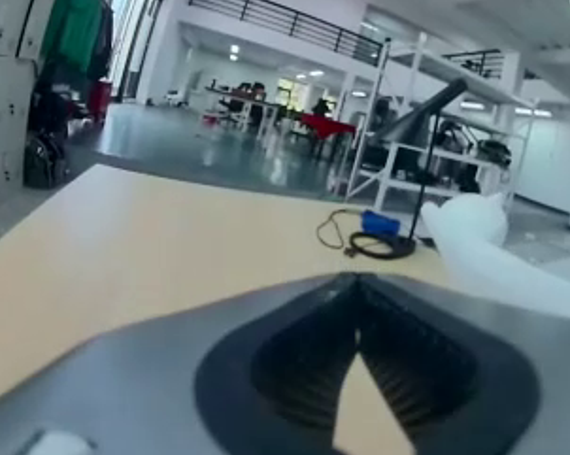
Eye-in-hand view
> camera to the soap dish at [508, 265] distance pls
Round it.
~0.16 m
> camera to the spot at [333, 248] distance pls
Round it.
~0.76 m
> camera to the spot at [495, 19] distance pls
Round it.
~2.14 m
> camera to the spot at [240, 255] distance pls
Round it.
~0.65 m
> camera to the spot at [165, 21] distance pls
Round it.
~4.54 m
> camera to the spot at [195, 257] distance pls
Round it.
~0.60 m
